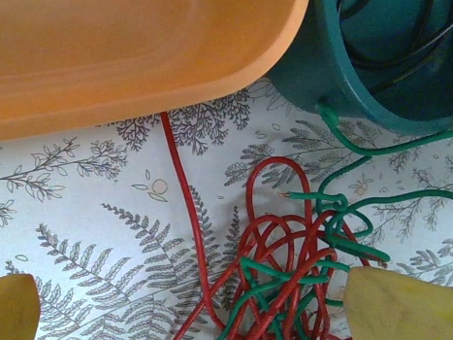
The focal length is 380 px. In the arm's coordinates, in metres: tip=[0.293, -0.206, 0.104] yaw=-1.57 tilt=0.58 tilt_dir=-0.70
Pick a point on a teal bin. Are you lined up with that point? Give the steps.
Teal bin: pixel (446, 95)
Where the gripper would land: (116, 224)
Error right in the picture ≈ 0.163 m
Error up in the picture ≈ 0.059 m
Picture right, in the arm's axes = (cos(yaw), sin(yaw)) = (cos(-1.57), sin(-1.57)) = (0.001, -1.000)
Picture up, in the arm's axes = (-sin(yaw), cos(yaw)) = (1.000, 0.001)
Move = error right × picture right + error up × picture up = 0.163 × (0.001, -1.000) + 0.059 × (1.000, 0.001) = (0.059, -0.163) m
New position = tip + move = (0.293, -0.206) + (0.059, -0.163) = (0.352, -0.369) m
Distance to move = √(0.059² + (-0.163)²) = 0.173 m
Lined up (within 0.02 m)? 0.173 ≥ 0.02, so no
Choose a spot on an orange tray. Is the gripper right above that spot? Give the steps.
Orange tray: pixel (17, 27)
Where the gripper would land: (116, 224)
Error right in the picture ≈ -0.040 m
Error up in the picture ≈ 0.085 m
Picture right, in the arm's axes = (cos(yaw), sin(yaw)) = (cos(-1.57), sin(-1.57)) = (0.001, -1.000)
Picture up, in the arm's axes = (-sin(yaw), cos(yaw)) = (1.000, 0.001)
Move = error right × picture right + error up × picture up = -0.040 × (0.001, -1.000) + 0.085 × (1.000, 0.001) = (0.085, 0.040) m
New position = tip + move = (0.293, -0.206) + (0.085, 0.040) = (0.378, -0.166) m
Distance to move = √(0.085² + 0.040²) = 0.094 m
Lined up (within 0.02 m)? 0.094 ≥ 0.02, so no
